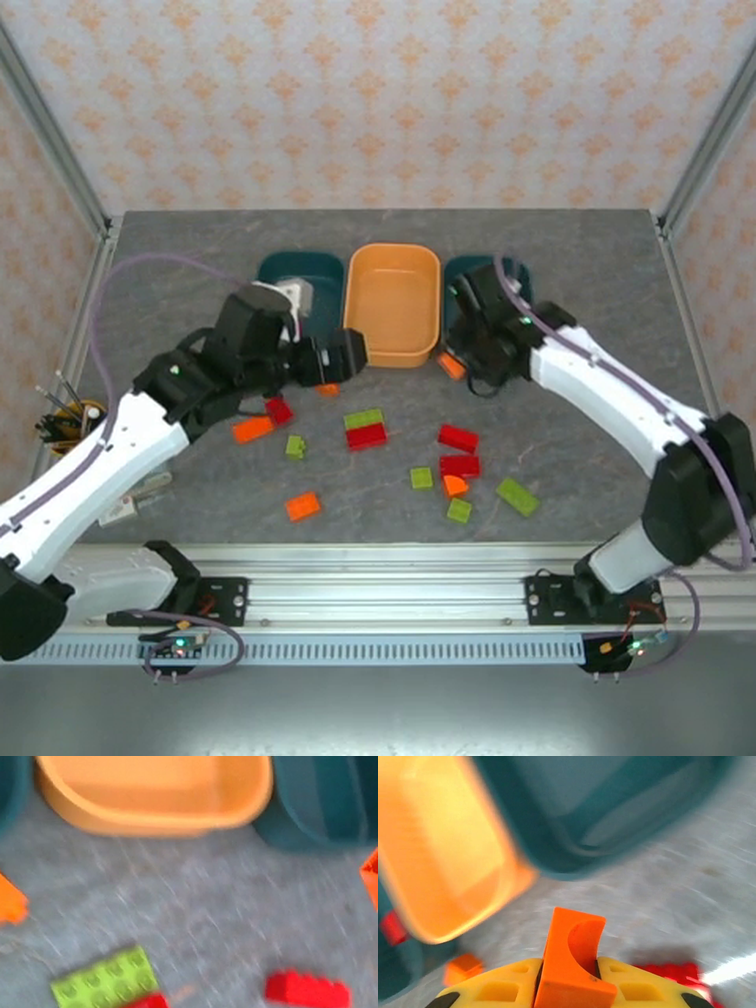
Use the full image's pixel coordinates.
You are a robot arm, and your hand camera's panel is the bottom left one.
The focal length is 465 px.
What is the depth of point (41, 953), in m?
0.299
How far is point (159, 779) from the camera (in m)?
0.371
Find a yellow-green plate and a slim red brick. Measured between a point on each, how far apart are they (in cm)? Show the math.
Yellow-green plate: pixel (104, 986), depth ≈ 30.4 cm
Slim red brick: pixel (307, 989), depth ≈ 35.7 cm
Offset in the image plane ≈ 14.2 cm
Depth offset = 35.7 − 30.4 = 5.3 cm
Straight-line distance = √(offset in the image plane² + depth offset²) = √(14.2² + 5.3²) = 15.2 cm
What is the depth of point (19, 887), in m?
0.302
